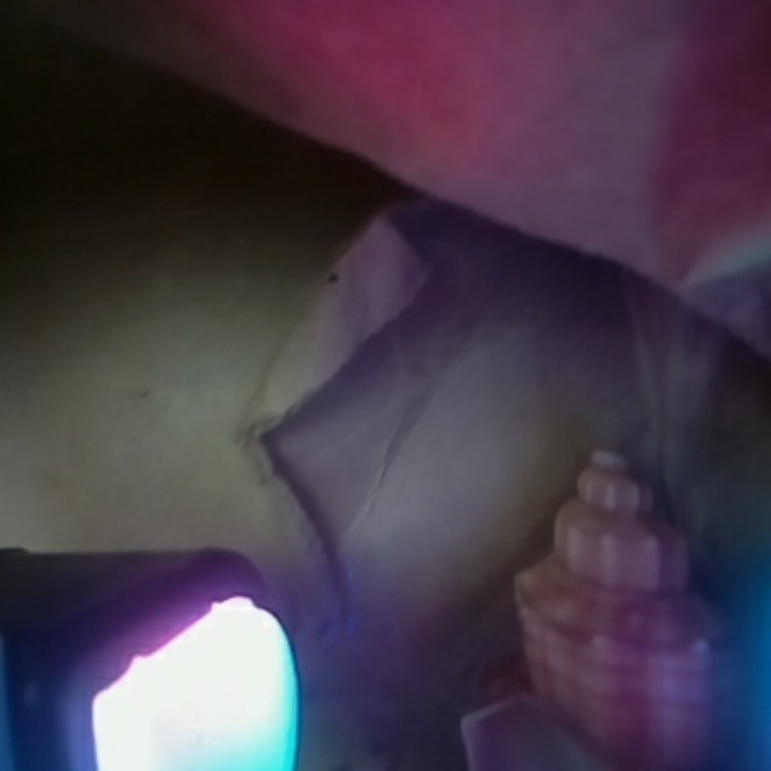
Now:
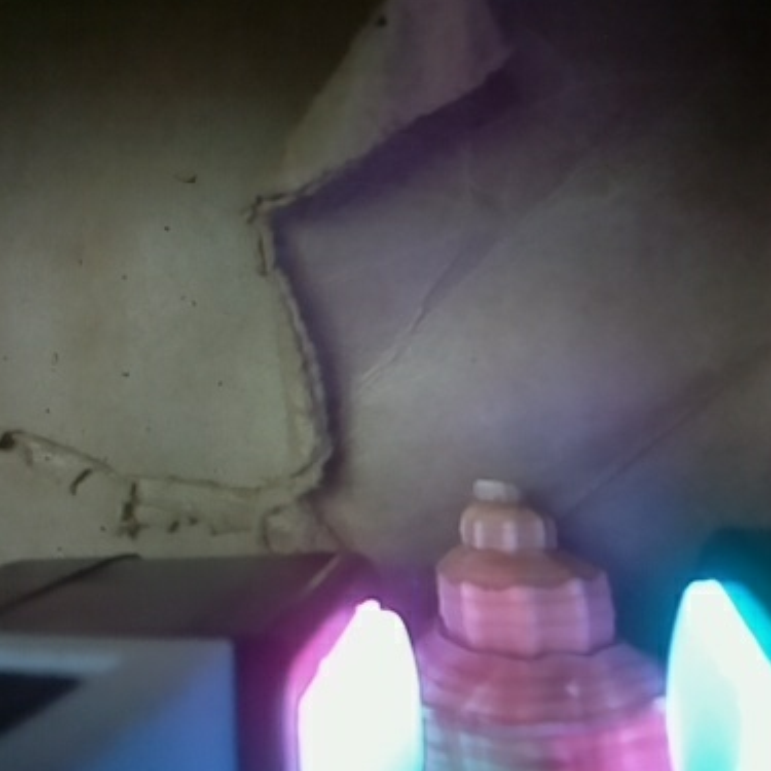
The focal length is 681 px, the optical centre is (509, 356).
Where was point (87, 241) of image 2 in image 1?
[62, 467]
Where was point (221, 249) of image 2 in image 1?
[186, 447]
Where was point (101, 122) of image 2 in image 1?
[48, 359]
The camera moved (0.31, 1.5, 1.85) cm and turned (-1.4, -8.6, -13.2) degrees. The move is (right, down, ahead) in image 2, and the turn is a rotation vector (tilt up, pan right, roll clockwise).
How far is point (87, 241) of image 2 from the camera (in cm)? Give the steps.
Match in image 1: (62, 467)
Lens distortion: too large to triangulate
Depth ≈ 8.5 cm
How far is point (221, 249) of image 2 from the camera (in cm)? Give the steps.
Match in image 1: (186, 447)
Lens distortion: small
With the camera's turn undone = (186, 447) rotated by (1.4, 8.6, 13.2) degrees = (294, 365)
Parallax in y = 365 - 249 = 116 px
Pixels from centre = 365 - 356 = 9 px
Depth = (focal length * move down - pixels from centre * move ahead) / parallax = (681 * 1.5 - 9 * 1.85) / 116 = (1021.5 - 16.65) / 116 = 1004.85 / 116 = 8.7 cm
